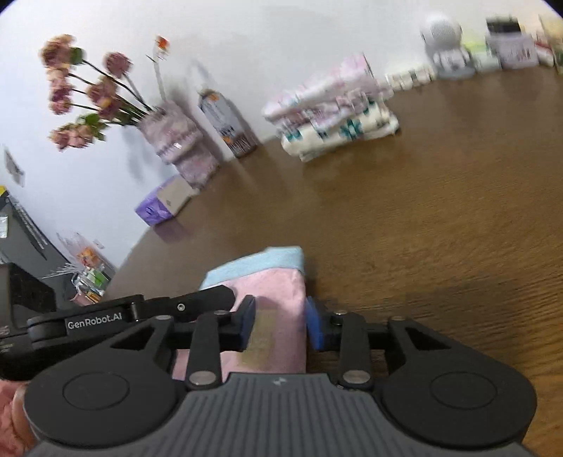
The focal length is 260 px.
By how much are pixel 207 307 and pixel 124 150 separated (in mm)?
924

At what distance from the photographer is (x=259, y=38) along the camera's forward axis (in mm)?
469

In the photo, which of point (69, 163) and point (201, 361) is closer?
point (201, 361)

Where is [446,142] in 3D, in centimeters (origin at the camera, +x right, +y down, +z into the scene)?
(18.4, -10.7, 23.8)

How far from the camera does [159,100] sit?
0.63 m

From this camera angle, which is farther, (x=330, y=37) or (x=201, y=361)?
(x=330, y=37)

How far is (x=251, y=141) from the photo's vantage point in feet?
2.06

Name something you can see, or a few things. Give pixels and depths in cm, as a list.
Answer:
- carton [229, 123]: 58.3 cm
- purple tissue box [162, 204]: 56.8 cm

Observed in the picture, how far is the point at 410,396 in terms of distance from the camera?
0.05m

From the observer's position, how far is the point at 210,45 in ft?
1.64

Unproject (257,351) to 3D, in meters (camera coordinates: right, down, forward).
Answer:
(-0.014, 0.067, 0.145)

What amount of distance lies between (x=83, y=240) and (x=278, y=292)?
78.01 inches

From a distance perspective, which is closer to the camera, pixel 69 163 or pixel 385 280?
pixel 385 280

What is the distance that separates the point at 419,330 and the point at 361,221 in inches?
6.31

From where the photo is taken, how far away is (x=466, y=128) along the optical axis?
9.21 inches

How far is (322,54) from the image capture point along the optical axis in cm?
46.5

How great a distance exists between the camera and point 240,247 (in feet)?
1.04

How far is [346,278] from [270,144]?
18.52 inches
